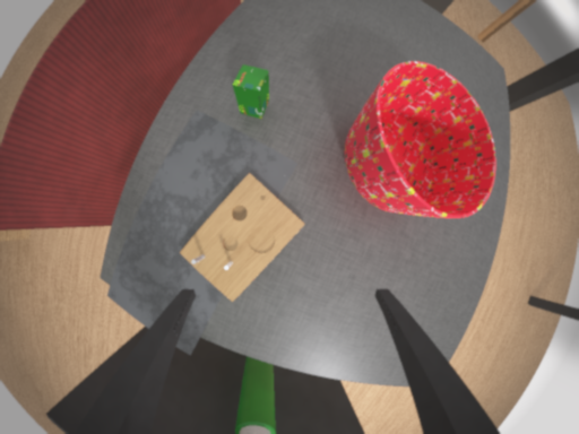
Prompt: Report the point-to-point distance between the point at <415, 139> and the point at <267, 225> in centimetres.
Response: around 32.7 centimetres

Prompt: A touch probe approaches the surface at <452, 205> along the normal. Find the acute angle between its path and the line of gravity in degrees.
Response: around 86°

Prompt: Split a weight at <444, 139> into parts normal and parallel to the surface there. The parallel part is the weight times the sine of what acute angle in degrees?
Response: around 85°

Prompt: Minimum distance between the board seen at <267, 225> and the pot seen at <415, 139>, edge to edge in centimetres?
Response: around 10.6 centimetres

